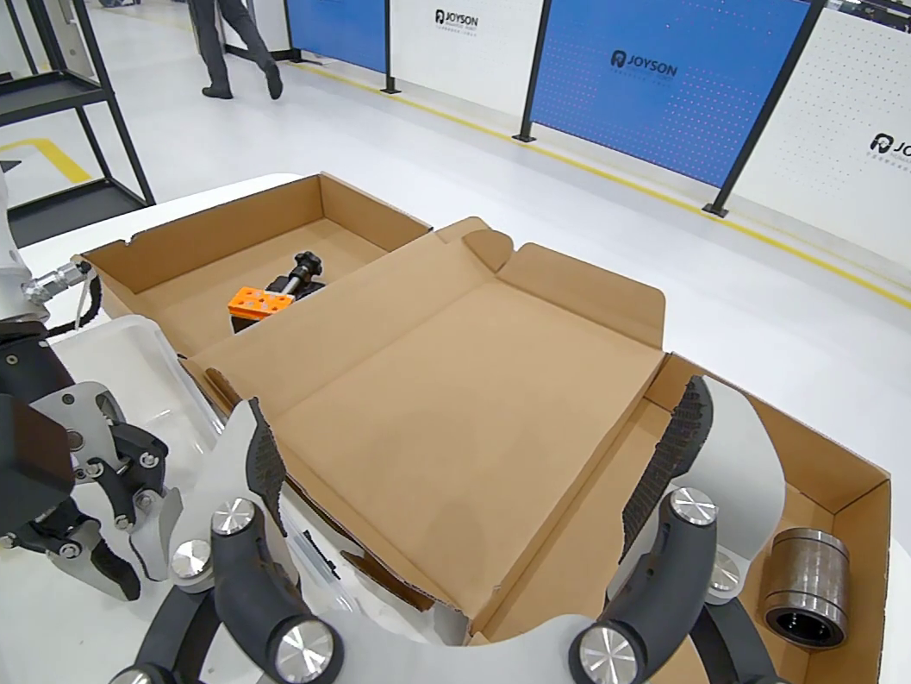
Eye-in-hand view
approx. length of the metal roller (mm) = 83
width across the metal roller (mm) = 58
